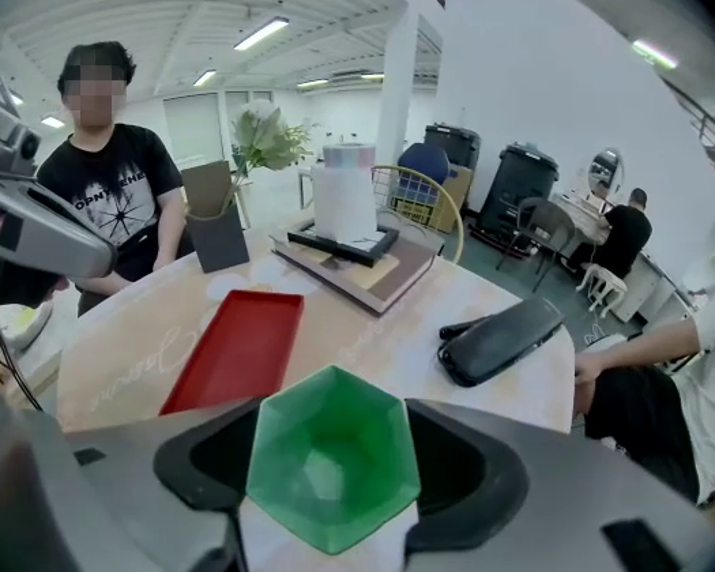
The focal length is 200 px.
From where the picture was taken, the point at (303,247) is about 12 inches away.
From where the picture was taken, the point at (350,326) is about 9 inches away.
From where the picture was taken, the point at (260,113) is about 10 inches away.
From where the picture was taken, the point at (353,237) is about 12 inches away.
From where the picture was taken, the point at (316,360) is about 8 inches away.
